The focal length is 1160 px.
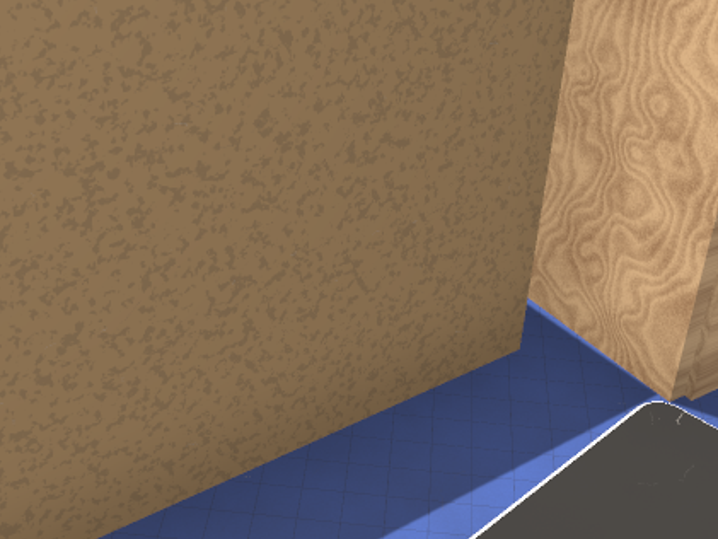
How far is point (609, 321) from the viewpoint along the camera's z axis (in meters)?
0.428

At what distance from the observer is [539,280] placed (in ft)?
1.493

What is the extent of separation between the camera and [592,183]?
1.362ft

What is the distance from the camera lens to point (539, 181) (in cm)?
39.4

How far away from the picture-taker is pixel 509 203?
39.0 centimetres

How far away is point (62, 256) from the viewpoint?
289 millimetres

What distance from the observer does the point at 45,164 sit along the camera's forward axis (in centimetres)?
27.3

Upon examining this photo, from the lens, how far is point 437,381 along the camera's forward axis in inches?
16.24

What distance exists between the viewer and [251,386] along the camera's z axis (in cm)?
35.4
